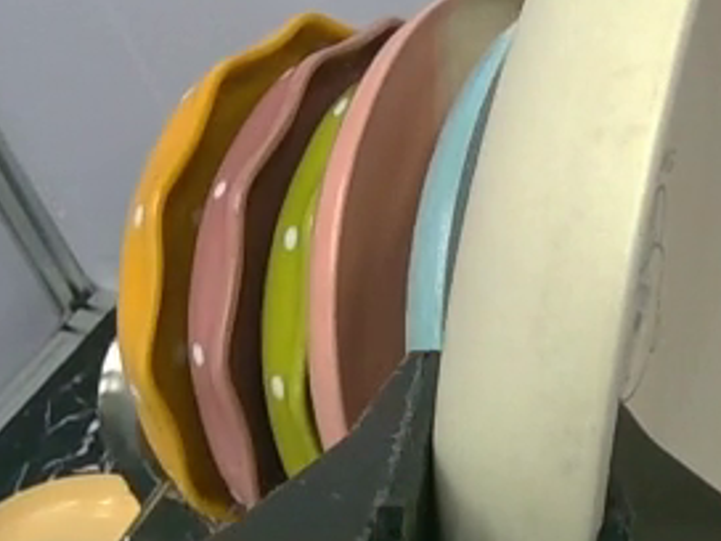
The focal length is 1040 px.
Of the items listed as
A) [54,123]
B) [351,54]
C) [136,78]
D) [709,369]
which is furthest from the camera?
[54,123]

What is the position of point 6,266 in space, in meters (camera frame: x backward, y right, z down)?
(-1.037, -0.330, -0.005)

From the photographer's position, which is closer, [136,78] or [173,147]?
[173,147]

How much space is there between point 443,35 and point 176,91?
51.4cm

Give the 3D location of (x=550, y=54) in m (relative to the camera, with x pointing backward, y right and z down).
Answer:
(-0.099, 0.018, -0.021)

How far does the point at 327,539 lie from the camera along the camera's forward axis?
8.3 cm

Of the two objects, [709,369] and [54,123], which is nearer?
[709,369]

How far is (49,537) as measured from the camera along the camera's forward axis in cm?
80.8

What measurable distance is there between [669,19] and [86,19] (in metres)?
0.749

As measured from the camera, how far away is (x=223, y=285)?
0.308 metres

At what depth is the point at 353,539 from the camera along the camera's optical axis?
0.082 m

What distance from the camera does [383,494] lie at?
0.305 ft

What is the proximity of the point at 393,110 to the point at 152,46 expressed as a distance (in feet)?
1.696

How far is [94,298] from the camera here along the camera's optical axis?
1.088 metres

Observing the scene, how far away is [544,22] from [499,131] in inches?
0.47

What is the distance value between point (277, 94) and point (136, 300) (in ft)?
0.250

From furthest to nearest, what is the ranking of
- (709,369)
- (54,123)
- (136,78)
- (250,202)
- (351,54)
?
(54,123) > (136,78) > (351,54) > (250,202) > (709,369)

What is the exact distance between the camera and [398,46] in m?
0.294

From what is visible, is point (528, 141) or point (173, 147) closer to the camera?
point (528, 141)

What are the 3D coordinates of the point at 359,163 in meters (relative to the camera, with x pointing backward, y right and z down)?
(-0.279, 0.000, -0.029)

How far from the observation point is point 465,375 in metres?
0.100

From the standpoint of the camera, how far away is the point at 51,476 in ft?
2.975

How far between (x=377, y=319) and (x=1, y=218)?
2.640ft
